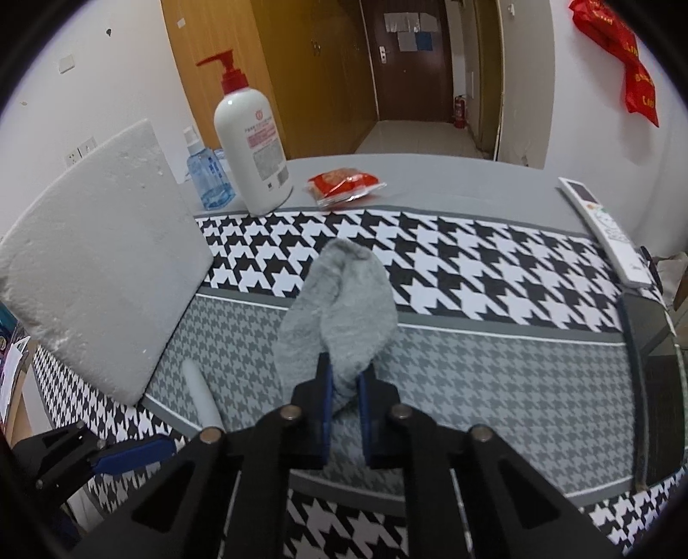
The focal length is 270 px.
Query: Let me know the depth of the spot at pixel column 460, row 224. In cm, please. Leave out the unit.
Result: 22.2
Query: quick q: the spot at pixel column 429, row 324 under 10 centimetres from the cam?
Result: no
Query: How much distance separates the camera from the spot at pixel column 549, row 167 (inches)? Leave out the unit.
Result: 31.0
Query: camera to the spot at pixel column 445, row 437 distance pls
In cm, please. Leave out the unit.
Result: 6.8
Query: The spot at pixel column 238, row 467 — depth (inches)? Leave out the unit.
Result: 2.5
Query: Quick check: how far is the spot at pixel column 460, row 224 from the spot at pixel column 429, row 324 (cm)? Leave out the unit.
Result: 11.5
